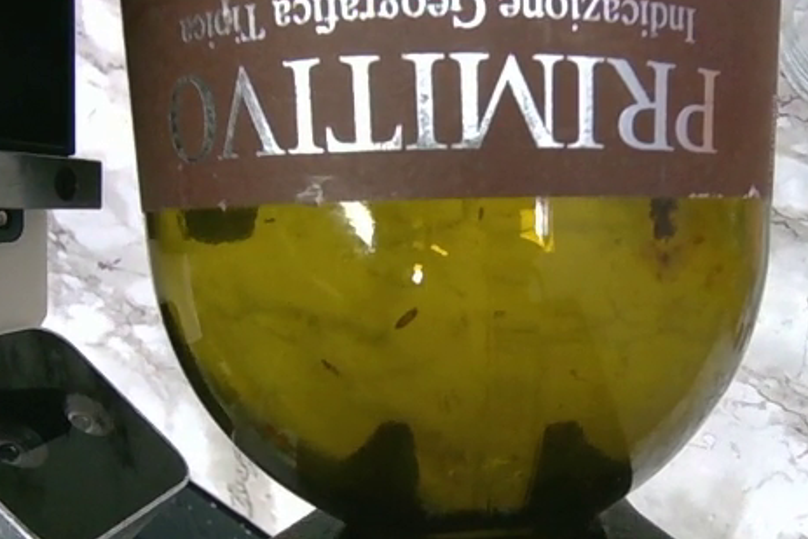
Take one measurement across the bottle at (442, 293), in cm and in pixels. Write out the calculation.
Real size: about 7.3 cm
Edge pixels: (157, 293), (758, 293)
Size in the image = 758 - 157 = 601 px
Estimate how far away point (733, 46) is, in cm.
8.1
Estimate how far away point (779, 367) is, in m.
0.364
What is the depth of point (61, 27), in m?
0.131
